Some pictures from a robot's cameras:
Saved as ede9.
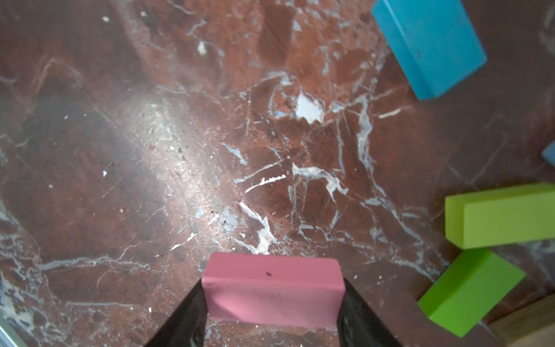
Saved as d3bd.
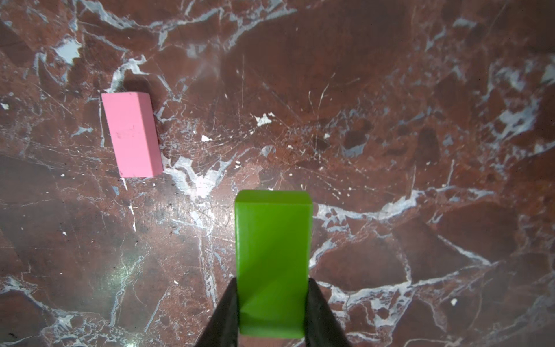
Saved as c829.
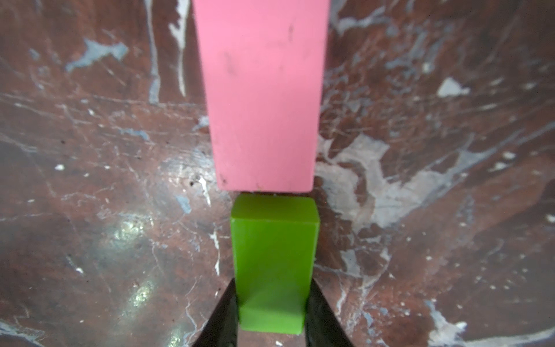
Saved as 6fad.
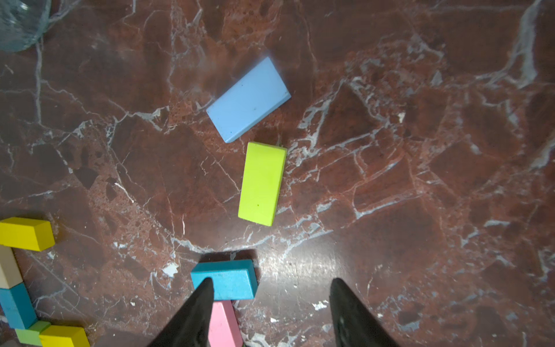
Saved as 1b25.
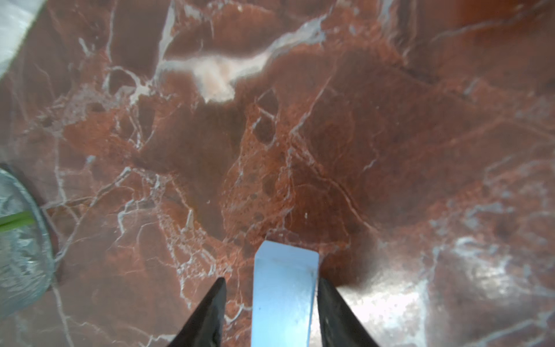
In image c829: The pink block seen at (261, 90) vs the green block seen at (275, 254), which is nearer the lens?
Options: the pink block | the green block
the pink block
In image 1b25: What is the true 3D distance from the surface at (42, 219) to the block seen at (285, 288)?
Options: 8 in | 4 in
8 in
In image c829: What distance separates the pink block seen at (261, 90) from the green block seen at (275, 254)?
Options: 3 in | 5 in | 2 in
2 in
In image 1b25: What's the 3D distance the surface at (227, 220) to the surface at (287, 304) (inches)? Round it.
2 in
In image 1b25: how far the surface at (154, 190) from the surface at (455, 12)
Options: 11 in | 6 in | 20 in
6 in
